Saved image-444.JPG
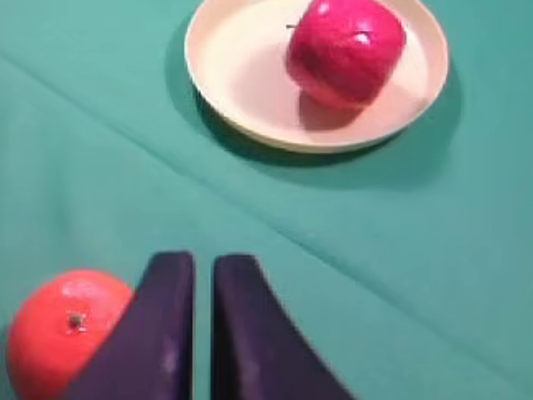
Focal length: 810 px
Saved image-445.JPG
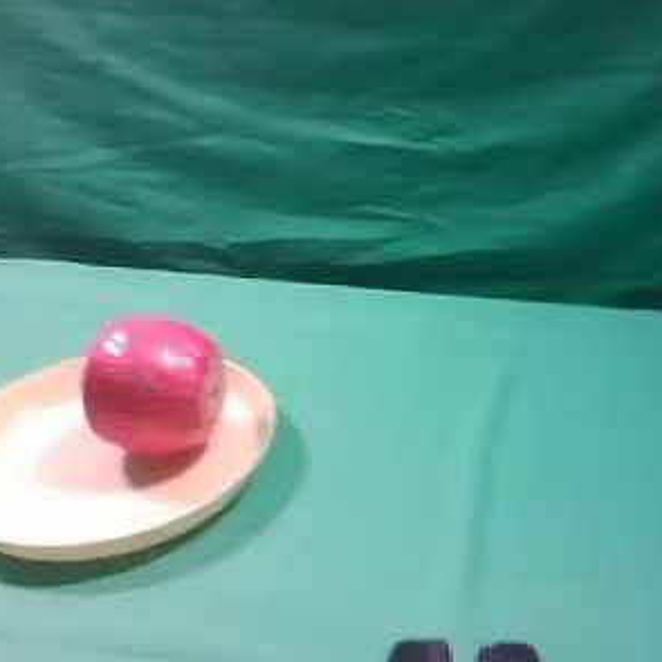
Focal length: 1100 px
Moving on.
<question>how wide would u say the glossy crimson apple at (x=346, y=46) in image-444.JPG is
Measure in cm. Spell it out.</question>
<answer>seven centimetres</answer>
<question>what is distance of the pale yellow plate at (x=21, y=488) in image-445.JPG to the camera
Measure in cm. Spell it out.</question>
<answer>sixty-one centimetres</answer>
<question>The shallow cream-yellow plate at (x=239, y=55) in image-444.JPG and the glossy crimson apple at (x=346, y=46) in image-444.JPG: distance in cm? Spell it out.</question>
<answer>eleven centimetres</answer>
